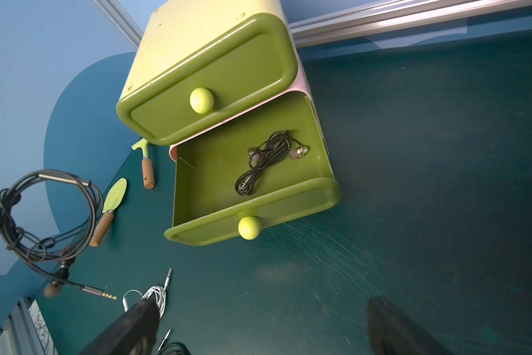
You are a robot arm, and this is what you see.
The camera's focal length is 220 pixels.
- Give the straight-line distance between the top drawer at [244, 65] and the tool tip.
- 19.7 cm.
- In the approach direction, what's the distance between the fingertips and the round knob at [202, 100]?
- Approx. 17.5 cm.
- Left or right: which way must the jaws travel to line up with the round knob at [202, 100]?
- Left, no doubt.
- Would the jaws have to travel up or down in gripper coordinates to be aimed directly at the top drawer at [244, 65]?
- To aim directly at the top drawer at [244, 65], the end effector must shift, in its own frame, up.
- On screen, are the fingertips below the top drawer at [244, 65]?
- Yes.
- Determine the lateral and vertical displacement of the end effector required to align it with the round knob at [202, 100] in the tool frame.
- Move the gripper 5.6 cm left and 6.2 cm up.
